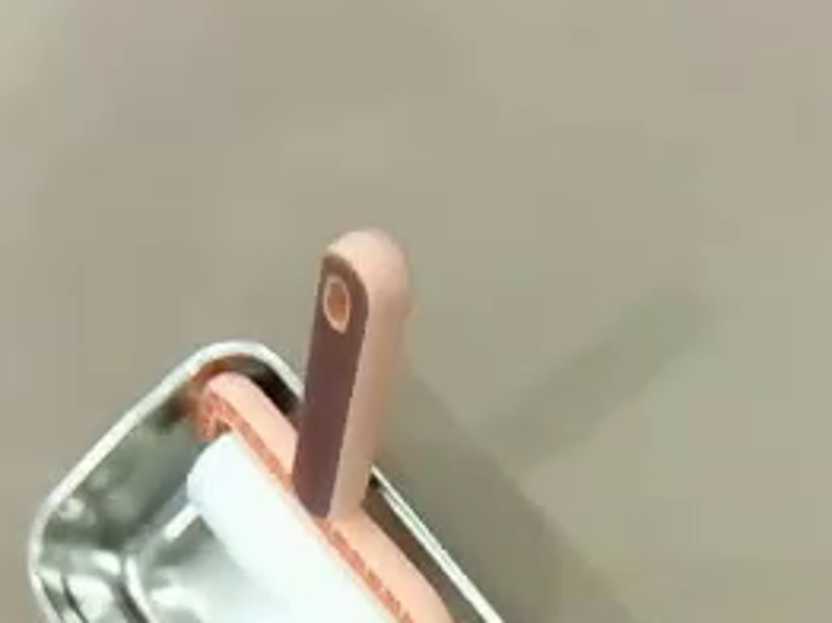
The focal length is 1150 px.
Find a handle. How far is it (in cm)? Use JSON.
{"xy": [360, 290], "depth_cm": 29.0}
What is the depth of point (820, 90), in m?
0.417
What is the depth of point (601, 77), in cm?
44.6
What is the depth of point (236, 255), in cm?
47.7
